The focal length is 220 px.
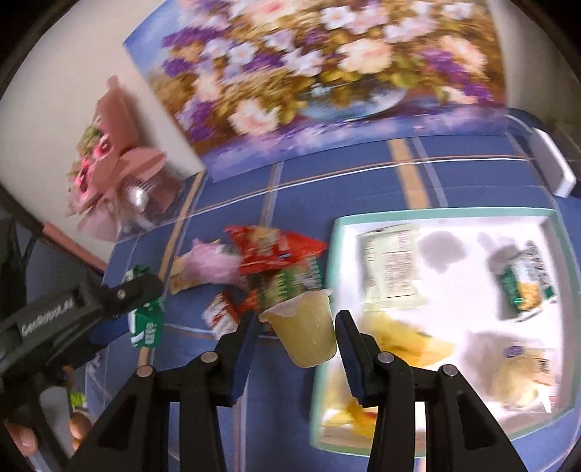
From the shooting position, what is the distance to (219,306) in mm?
254

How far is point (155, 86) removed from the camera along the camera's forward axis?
256 mm

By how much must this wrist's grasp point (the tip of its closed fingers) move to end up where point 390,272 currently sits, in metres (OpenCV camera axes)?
(0.089, -0.021, 0.066)

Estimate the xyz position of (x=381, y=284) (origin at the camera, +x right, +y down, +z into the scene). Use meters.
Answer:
(0.082, 0.027, 0.196)

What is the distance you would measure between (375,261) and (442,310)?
83mm

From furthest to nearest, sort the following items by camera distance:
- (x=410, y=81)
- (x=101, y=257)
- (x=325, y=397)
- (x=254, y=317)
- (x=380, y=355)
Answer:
(x=101, y=257), (x=410, y=81), (x=325, y=397), (x=254, y=317), (x=380, y=355)

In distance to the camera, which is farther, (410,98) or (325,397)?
(410,98)

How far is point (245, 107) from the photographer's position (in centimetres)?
29.5

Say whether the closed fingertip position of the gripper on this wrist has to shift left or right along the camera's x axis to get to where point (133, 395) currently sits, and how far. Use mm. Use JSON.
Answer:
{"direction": "left", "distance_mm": 54}

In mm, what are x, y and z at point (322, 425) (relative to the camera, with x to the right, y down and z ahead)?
(27, 159, 164)

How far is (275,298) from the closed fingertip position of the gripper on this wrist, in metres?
0.093

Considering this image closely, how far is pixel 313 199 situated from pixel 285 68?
8.03 inches

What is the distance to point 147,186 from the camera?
35.1 centimetres

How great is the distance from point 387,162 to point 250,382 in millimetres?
333

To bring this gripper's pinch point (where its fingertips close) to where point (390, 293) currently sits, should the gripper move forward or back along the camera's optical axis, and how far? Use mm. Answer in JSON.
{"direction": "forward", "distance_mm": 63}

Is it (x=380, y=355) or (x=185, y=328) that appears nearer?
(x=380, y=355)

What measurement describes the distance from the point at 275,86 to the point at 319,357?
34.4 cm

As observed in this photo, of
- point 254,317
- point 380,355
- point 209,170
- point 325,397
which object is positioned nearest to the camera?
point 380,355

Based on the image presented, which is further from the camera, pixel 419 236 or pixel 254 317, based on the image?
pixel 419 236

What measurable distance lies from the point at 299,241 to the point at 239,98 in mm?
250

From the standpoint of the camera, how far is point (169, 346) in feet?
0.945

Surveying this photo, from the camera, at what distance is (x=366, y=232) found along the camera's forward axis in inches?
9.12

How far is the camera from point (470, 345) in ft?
0.474

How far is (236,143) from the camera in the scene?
1.156 ft

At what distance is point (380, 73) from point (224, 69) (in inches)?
9.00

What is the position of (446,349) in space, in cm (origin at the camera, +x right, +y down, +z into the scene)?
(12.5, 7.7, 13.9)

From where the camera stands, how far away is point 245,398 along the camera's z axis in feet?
0.690
